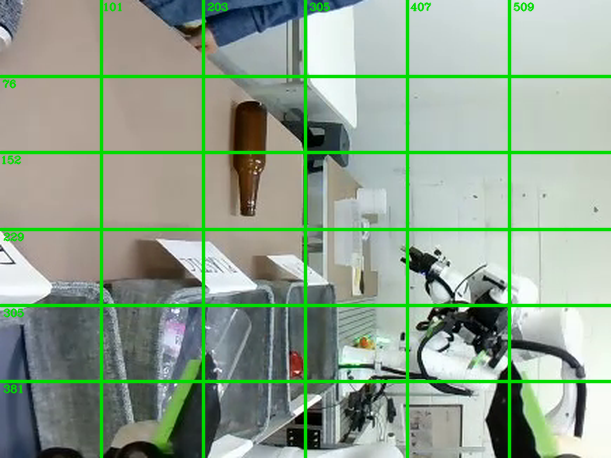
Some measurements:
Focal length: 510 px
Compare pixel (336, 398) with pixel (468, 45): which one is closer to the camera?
Pixel (336, 398)
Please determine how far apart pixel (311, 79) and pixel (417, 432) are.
~6.5 feet
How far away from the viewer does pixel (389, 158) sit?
~12.5 feet
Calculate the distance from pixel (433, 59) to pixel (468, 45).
~1.0 feet
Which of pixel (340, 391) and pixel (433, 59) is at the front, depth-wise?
Pixel (340, 391)
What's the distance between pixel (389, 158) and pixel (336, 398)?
~7.2 feet
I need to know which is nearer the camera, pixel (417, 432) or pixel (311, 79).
Pixel (311, 79)
